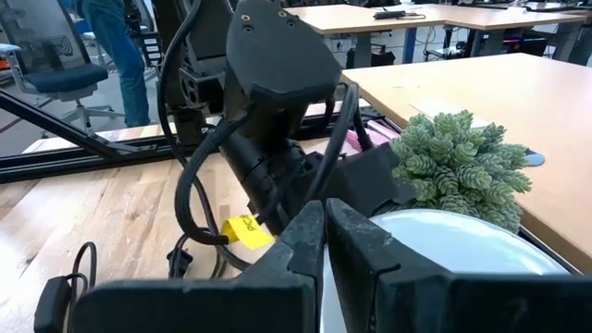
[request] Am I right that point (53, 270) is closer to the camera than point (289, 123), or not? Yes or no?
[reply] No.
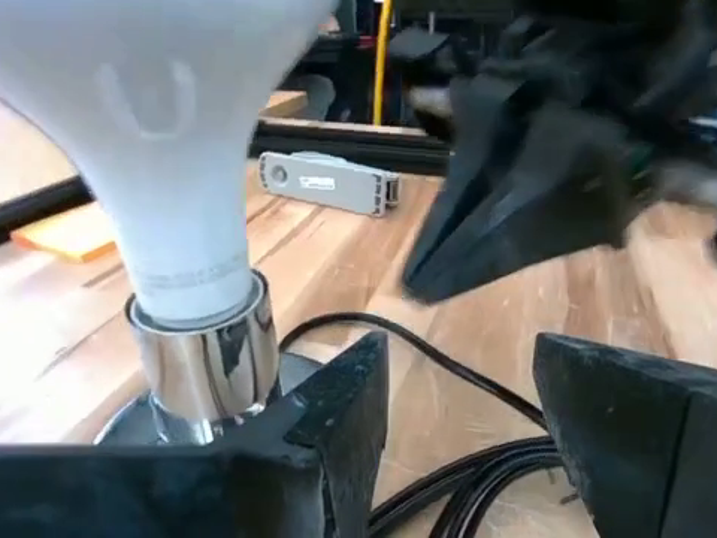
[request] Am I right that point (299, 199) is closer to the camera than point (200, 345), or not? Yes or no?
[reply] No.
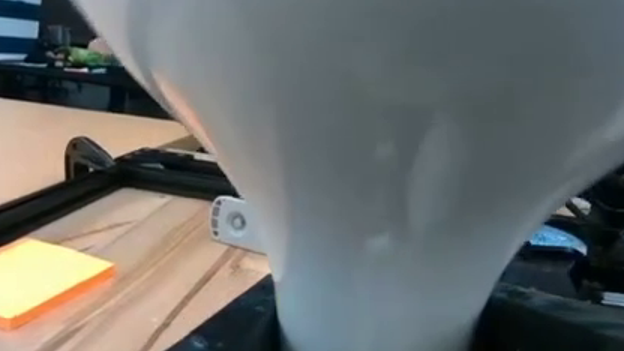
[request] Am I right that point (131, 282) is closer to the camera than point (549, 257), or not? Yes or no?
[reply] No.
